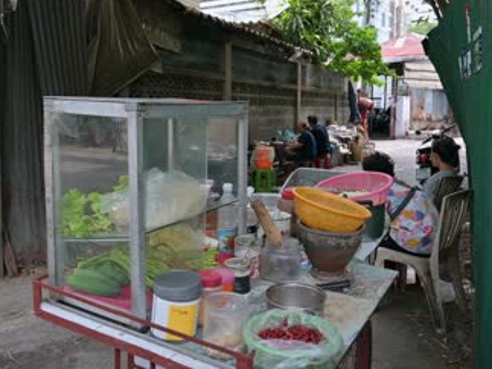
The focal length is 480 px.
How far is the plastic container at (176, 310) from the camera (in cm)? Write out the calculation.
Edge pixels: (176, 270), (176, 341)
Real size ≈ 27.4 cm
Apparent size = 341 - 270 = 71 px
Distance = focal length × real size / apparent size = 480 × 27.4 / 71 = 185.2 cm
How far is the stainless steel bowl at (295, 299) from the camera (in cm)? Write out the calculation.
Edge pixels: (265, 293), (325, 301)
Real size ≈ 26.5 cm
Apparent size = √((325 - 265)² + (301 - 293)²) = 61 px
Distance = focal length × real size / apparent size = 480 × 26.5 / 61 = 208.5 cm
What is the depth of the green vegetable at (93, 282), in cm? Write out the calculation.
Edge pixels: (67, 277), (120, 288)
Real size ≈ 24.2 cm
Apparent size = √((120 - 67)² + (288 - 277)²) = 54 px
Distance = focal length × real size / apparent size = 480 × 24.2 / 54 = 215.1 cm
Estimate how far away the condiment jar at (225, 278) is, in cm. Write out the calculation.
Edge pixels: (223, 267), (230, 291)
Real size ≈ 11.6 cm
Apparent size = √((230 - 223)² + (291 - 267)²) = 25 px
Distance = focal length × real size / apparent size = 480 × 11.6 / 25 = 222.7 cm
